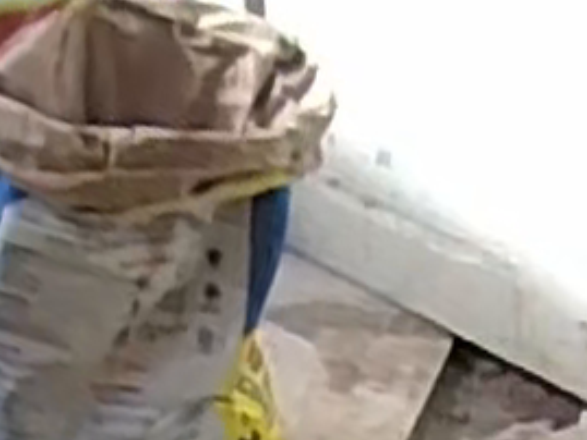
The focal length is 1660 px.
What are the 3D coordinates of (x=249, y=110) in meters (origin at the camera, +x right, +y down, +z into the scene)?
(-0.033, -0.084, 1.267)

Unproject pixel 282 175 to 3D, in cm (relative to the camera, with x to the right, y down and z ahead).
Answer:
(-0.8, -3.1, 116.7)

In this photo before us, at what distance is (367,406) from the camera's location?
4.915ft

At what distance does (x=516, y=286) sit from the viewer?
4.944 feet

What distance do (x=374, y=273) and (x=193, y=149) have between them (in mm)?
728

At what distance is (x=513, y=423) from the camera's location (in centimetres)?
146.4

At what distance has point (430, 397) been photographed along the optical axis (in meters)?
1.58

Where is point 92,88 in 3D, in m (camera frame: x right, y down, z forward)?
(-0.157, -0.103, 1.297)

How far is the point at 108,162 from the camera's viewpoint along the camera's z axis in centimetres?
112.2

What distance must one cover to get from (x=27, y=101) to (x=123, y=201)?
4.10 inches

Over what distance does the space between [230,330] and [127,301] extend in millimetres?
88

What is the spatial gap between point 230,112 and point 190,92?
39mm

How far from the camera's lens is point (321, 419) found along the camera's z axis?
4.974ft

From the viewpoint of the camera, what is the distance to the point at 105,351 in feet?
4.05

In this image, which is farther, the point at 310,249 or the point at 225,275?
the point at 310,249

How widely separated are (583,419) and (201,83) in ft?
1.53

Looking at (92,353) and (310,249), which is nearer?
(92,353)

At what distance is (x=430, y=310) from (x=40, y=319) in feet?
2.08

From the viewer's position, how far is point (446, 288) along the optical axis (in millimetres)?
1704

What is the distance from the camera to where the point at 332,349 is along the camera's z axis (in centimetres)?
167.6
